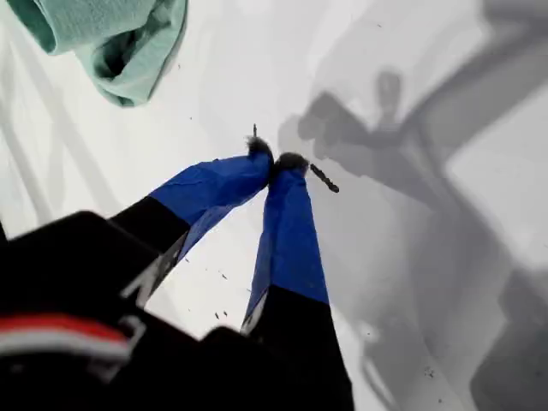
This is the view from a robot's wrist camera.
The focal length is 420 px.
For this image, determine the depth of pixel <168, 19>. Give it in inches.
6.9 inches

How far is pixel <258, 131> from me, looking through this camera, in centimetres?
17.6 centimetres

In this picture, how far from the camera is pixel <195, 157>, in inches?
8.2 inches

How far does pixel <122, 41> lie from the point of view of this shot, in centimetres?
18.5 centimetres

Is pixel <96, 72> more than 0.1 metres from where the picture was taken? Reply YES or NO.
YES

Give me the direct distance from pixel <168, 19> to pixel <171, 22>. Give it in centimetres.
0.2 centimetres

